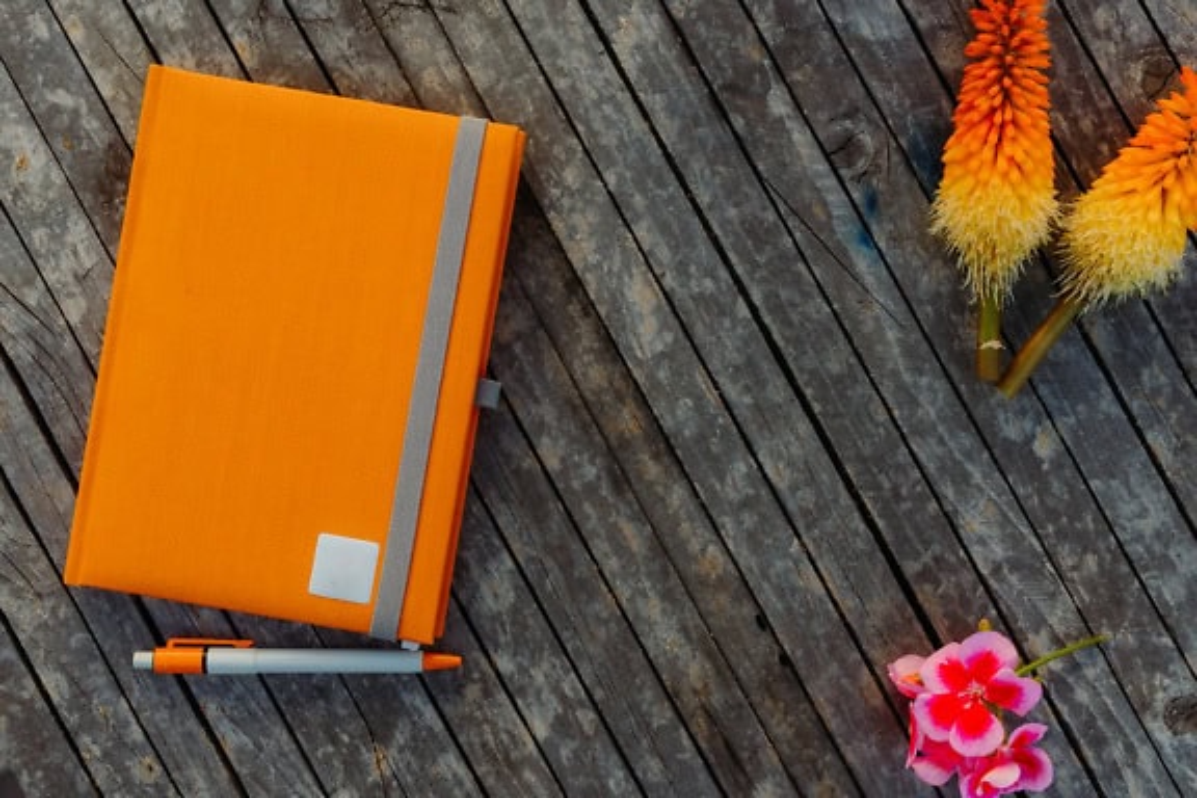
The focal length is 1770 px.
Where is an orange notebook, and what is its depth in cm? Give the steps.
Location: (294, 354)
Endpoints: (252, 612), (335, 100)
Span in the image = √((335 − 252)² + (612 − 100)²) = 519 px
Actual span ≈ 21.3 cm
Distance = focal length × actual span ÷ span in the image = 1770 × 21.3 ÷ 519 = 72.6 cm
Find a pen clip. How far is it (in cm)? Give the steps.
Location: (206, 643)
Endpoints: (167, 643), (252, 643)
Span in the image = 252 − 167 = 85 px
Actual span ≈ 3.7 cm
Distance = focal length × actual span ÷ span in the image = 1770 × 3.7 ÷ 85 = 77.0 cm
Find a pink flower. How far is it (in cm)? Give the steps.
Location: (971, 693)
Endpoints: (934, 738), (1013, 645)
Span in the image = √((1013 − 934)² + (738 − 645)²) = 122 px
Actual span ≈ 5.0 cm
Distance = focal length × actual span ÷ span in the image = 1770 × 5.0 ÷ 122 = 72.5 cm
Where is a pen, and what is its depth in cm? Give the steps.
Location: (283, 659)
Endpoints: (134, 655), (458, 663)
Span in the image = √((458 − 134)² + (663 − 655)²) = 324 px
Actual span ≈ 13.9 cm
Distance = focal length × actual span ÷ span in the image = 1770 × 13.9 ÷ 324 = 75.9 cm
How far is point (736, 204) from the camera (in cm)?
76.7
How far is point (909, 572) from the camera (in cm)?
77.4
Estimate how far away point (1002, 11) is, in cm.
71.7
